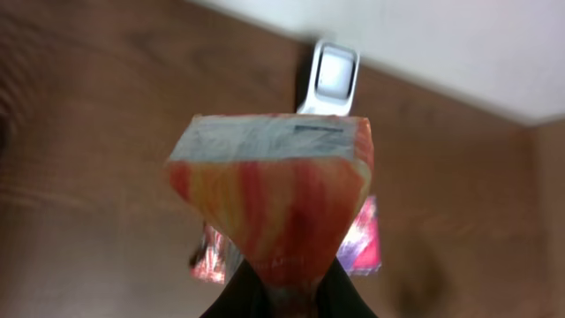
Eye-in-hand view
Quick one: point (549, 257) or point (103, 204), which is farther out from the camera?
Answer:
point (549, 257)
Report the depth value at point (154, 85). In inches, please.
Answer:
17
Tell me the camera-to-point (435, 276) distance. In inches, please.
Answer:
24
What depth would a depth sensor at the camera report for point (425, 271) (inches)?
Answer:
24
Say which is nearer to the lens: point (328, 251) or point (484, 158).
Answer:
point (328, 251)
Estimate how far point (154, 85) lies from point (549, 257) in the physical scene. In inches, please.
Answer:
42
